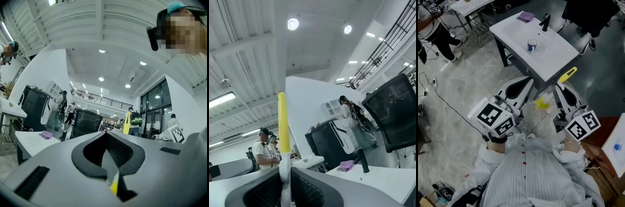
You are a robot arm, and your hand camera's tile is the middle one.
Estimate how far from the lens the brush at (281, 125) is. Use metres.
0.108 m, roughly.
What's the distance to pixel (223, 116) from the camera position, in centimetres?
About 202.6 cm.
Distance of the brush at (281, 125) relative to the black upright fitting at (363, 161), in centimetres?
It comes to 68.1 cm.
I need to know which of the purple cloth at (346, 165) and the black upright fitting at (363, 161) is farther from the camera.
The purple cloth is more distant.
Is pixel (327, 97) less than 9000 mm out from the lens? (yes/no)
yes
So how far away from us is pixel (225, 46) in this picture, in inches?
Roughly 37.3 in from the viewpoint.
